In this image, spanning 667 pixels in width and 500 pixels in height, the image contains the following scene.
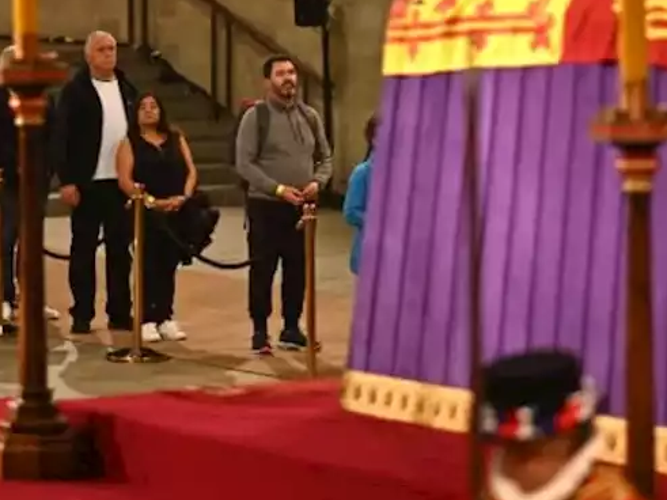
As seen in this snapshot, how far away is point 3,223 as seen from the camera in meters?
14.9

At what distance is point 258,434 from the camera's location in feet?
27.9

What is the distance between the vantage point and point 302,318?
15270 mm

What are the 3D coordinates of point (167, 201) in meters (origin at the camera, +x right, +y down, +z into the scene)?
(-0.76, -0.22, 14.30)

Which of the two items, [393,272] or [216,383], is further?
[216,383]

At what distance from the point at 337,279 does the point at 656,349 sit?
9.62 meters

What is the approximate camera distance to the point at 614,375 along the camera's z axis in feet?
26.1

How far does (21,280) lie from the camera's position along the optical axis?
29.8ft

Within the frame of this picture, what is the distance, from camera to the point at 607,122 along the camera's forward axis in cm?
680

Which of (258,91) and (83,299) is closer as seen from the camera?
(83,299)

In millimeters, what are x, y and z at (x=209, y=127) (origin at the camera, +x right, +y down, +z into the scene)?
(-891, -886, 22467)

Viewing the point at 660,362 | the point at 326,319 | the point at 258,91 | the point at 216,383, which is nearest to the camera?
the point at 660,362

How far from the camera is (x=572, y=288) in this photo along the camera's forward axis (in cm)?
811

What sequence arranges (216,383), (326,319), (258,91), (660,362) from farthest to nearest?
(258,91) → (326,319) → (216,383) → (660,362)

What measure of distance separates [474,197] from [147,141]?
8.97m

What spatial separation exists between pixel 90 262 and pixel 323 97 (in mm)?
7130

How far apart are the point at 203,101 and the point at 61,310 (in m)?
7.17

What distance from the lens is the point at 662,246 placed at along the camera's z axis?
7.83 meters

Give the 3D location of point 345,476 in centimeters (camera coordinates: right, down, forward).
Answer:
(3, 57, 790)

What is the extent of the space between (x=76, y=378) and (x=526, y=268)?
18.1 feet

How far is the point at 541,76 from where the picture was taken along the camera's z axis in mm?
8274

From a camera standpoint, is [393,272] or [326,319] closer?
[393,272]

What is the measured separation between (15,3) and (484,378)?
11.5 feet
